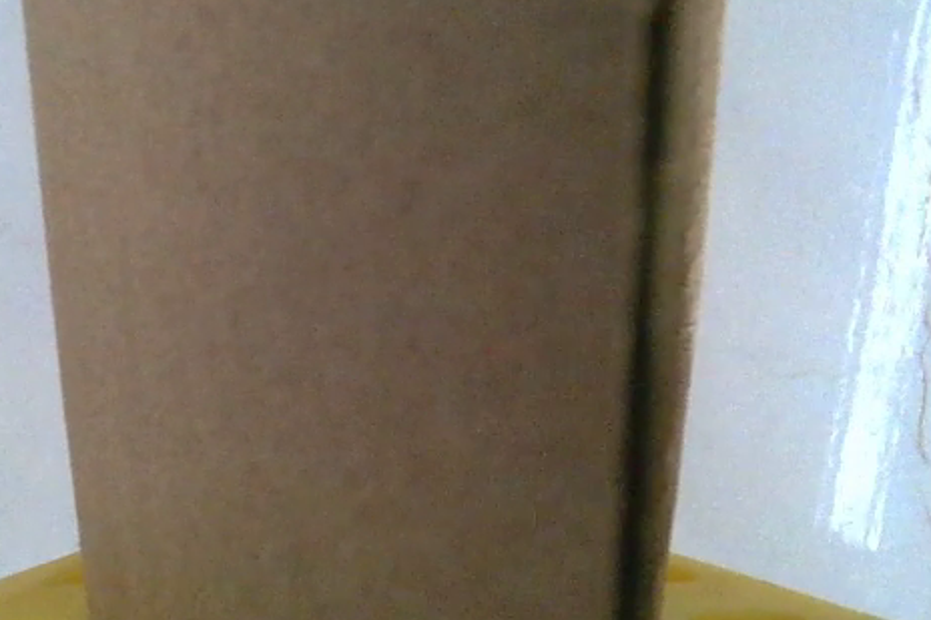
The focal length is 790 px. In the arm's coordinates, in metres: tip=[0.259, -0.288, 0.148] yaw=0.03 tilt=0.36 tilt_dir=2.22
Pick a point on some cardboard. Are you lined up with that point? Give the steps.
Cardboard: at (352, 61)
Where the gripper would land: (377, 575)
Offset right in the picture ≈ 0.006 m, after correcting for the viewing angle (in raw pixels, the point is left of the landing spot)
Offset up in the picture ≈ 0.056 m
Picture right, in the arm's axes = (cos(yaw), sin(yaw)) = (cos(0.03), sin(0.03)) = (1.000, 0.030)
Picture up, in the arm's axes = (-sin(yaw), cos(yaw)) = (-0.030, 1.000)
Move = offset right · picture right + offset up · picture up = 0.006 · (1.000, 0.030) + 0.056 · (-0.030, 1.000) = (0.004, 0.056) m
Goal = tip + move = (0.259, -0.288) + (0.004, 0.056) = (0.263, -0.232) m
Length of the move = √(0.004² + 0.056²) = 0.056 m
Lined up (within 0.02 m)? 0.056 ≥ 0.02, so no
